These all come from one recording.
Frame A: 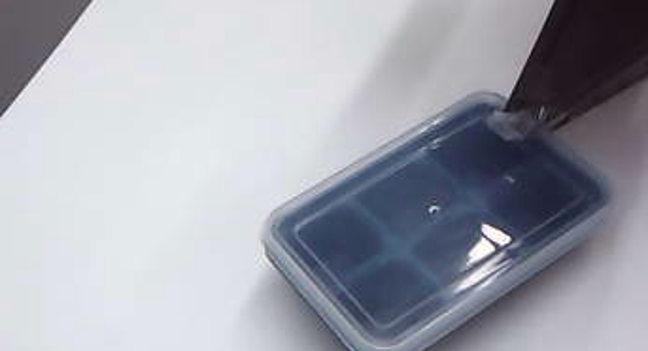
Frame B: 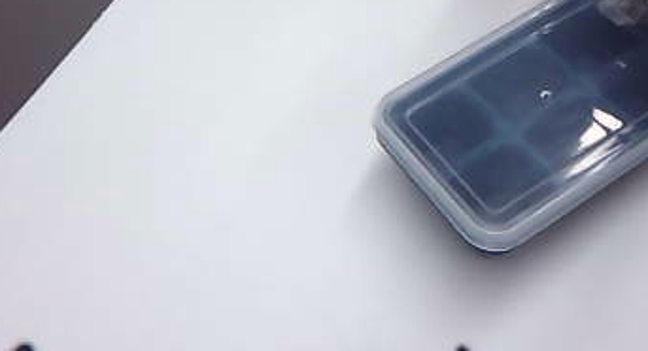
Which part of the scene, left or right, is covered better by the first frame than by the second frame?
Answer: Right
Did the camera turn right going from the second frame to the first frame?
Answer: Yes
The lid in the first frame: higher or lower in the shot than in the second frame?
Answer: Lower
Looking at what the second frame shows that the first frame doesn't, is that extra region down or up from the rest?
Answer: Down
